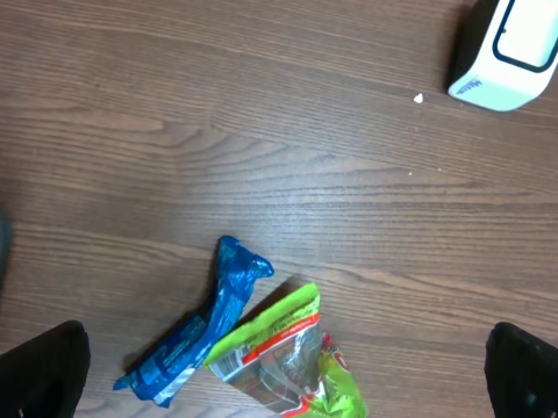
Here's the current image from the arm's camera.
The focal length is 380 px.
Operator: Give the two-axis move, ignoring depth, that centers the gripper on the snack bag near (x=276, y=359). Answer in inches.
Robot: 0.3 to the left, then 8.0 down
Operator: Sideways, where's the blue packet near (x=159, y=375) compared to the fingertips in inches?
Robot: 4.4 to the left
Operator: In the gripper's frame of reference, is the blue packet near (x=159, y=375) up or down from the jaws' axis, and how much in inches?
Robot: 8.4 down
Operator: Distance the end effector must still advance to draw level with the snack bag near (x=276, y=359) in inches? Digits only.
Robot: 7.0
